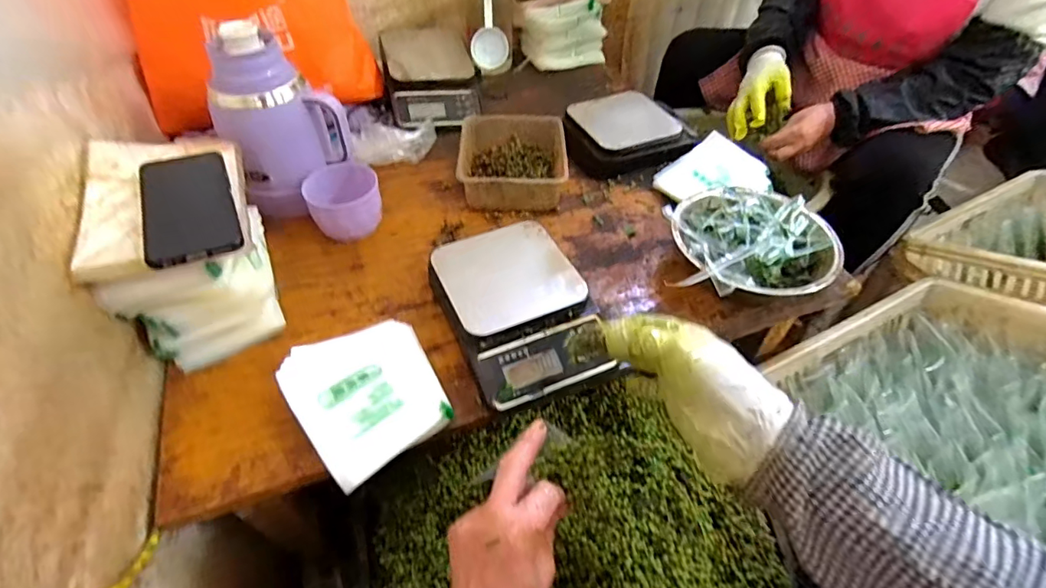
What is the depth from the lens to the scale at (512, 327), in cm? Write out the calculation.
Opposite edges: (485, 232), (550, 395)
Actual size across the line of sight ≈ 19.3 cm
Size in pixels = √((550 − 485)² + (395 − 232)²) = 175 px
Focal length ≈ 510 px
Depth = focal length × actual size ÷ size in pixels = 510 × 19.3 ÷ 175 = 56.2 cm
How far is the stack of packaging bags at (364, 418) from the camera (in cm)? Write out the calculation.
Opposite edges: (292, 347), (370, 477)
Actual size across the line of sight ≈ 14.9 cm
Size in pixels = √((370 − 292)² + (477 − 347)²) = 152 px
Depth = focal length × actual size ÷ size in pixels = 510 × 14.9 ÷ 152 = 50.0 cm
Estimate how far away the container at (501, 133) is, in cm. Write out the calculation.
Opposite edges: (455, 167), (568, 167)
Actual size across the line of sight ≈ 16.7 cm
Size in pixels = 568 − 455 = 113 px
Depth = focal length × actual size ÷ size in pixels = 510 × 16.7 ÷ 113 = 75.4 cm
